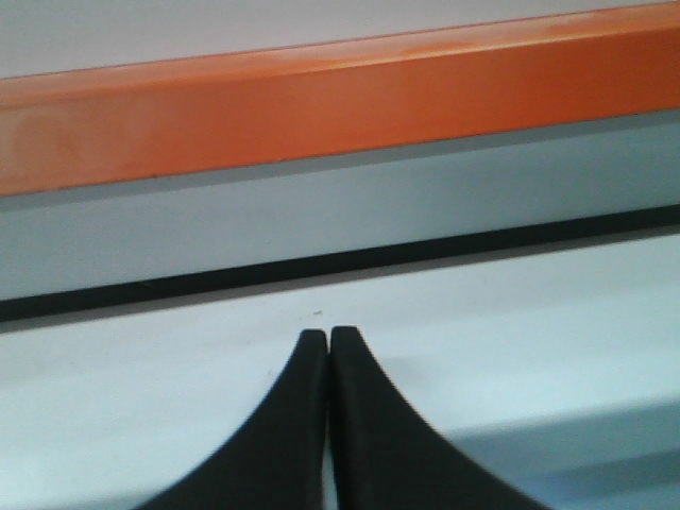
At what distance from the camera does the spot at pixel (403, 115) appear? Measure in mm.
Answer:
116 mm
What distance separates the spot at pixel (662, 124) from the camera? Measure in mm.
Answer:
155 mm
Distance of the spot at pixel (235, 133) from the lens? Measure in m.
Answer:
0.113 m
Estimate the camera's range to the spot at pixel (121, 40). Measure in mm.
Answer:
126 mm
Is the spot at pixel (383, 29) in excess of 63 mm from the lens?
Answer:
Yes
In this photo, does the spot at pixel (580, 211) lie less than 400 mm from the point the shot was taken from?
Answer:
Yes
